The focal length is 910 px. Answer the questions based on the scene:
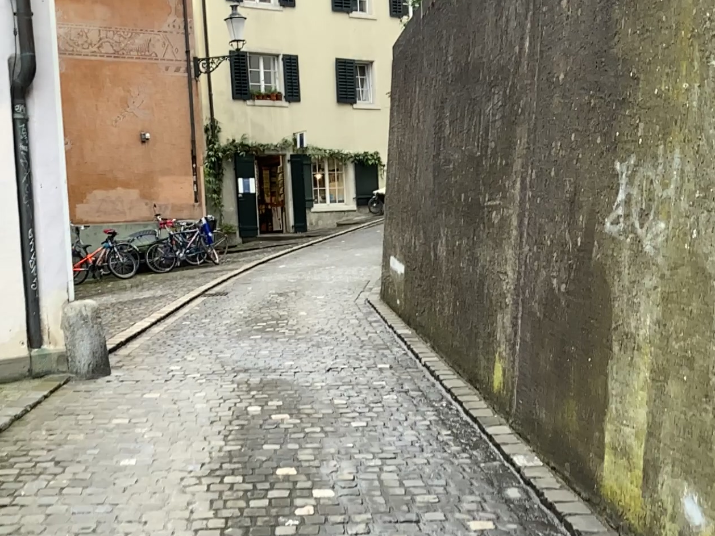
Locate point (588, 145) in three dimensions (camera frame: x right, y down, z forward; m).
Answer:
(0.98, -0.52, 4.00)

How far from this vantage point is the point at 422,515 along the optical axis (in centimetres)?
382

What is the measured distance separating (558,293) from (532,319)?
1.27 ft

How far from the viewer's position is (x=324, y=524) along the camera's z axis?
3.73m

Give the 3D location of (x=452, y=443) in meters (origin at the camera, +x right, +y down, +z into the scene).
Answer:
(0.50, 0.92, 4.83)

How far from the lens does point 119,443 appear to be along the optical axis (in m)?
4.86

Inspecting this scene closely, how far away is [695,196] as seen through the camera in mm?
3002

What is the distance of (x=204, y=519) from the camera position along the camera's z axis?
377cm

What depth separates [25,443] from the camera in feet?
15.8

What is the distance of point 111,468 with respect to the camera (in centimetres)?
443

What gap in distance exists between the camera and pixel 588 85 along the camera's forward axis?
13.2ft

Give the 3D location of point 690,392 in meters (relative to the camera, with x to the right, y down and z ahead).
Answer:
(1.05, 0.39, 2.96)

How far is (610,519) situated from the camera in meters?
3.59
